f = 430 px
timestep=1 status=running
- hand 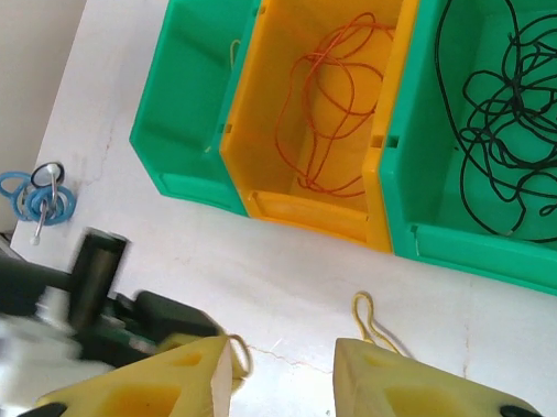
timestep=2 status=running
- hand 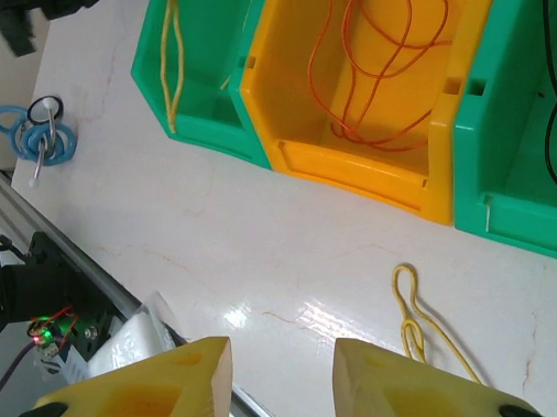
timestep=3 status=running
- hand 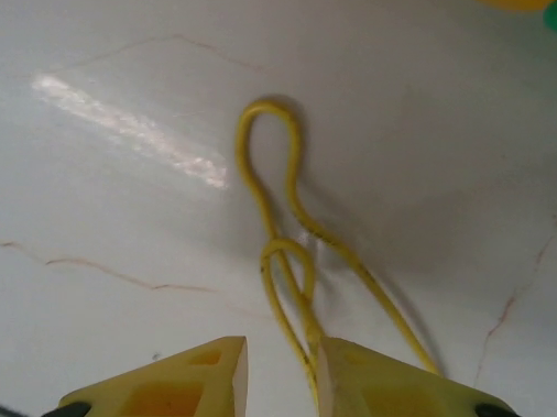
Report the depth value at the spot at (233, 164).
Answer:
10.2 centimetres
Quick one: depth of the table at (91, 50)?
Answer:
9.5 centimetres
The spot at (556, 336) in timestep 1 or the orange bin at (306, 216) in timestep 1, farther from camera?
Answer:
the orange bin at (306, 216) in timestep 1
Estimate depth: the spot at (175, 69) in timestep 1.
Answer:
39.0 centimetres
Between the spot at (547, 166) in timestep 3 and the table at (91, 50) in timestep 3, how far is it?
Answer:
10.4 centimetres
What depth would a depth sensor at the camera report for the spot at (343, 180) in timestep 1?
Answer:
32.4 centimetres
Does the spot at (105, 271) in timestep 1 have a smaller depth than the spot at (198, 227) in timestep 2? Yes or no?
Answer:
yes
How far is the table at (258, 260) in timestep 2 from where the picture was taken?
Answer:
33.0 centimetres
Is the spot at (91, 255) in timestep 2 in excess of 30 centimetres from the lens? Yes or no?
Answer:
yes
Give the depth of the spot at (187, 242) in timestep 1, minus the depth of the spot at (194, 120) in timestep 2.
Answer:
10.2 centimetres
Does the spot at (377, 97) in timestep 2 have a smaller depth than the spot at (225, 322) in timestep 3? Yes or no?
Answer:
no
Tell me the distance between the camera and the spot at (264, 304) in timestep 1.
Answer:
35.4 centimetres
